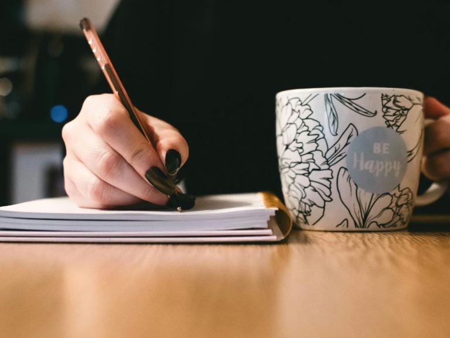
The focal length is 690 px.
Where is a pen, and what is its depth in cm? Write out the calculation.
Position in the image: (130, 109)
Endpoints: (83, 19), (180, 211)
Size in the image = √((180 - 83)² + (211 - 19)²) = 215 px
True size ≈ 13.3 cm
Depth = focal length · true size / size in the image = 690 · 13.3 / 215 = 42.7 cm
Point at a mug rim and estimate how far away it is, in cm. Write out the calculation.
Position in the image: (349, 88)
Endpoints: (276, 93), (422, 91)
Size in the image = √((422 - 276)² + (93 - 91)²) = 146 px
True size ≈ 8.8 cm
Depth = focal length · true size / size in the image = 690 · 8.8 / 146 = 41.6 cm
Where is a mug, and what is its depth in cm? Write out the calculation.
Position in the image: (352, 156)
Endpoints: (276, 118), (436, 199)
Size in the image = √((436 - 276)² + (199 - 118)²) = 179 px
True size ≈ 11.0 cm
Depth = focal length · true size / size in the image = 690 · 11.0 / 179 = 42.4 cm
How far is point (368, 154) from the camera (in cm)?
41.6
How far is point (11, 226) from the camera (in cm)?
40.5
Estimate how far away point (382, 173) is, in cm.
41.8
